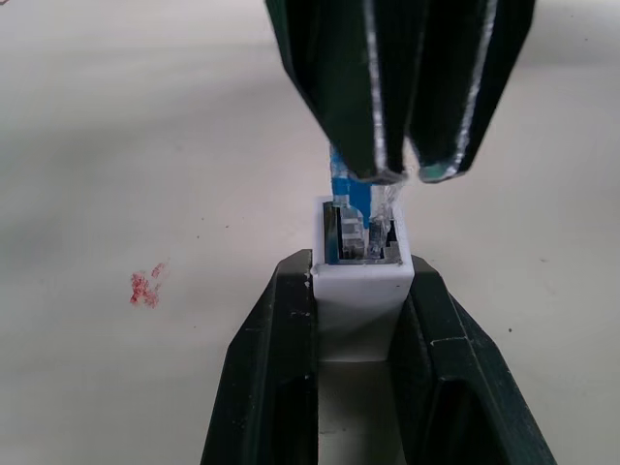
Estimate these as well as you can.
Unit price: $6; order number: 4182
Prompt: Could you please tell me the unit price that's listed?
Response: $6

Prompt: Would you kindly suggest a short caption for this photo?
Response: Dark grippers at work on a small connector

Prompt: How far from the white coupler located at (359, 286) is the spot at pixel (377, 278)? Use millimetres.
Response: 4mm

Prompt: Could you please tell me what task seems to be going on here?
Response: A clear connector on a blue cable seems to be being plugged into, or pulled out of, a white socket.

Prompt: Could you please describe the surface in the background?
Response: It is a pale, whitish surface with a reddish smudge and a few dark specks.

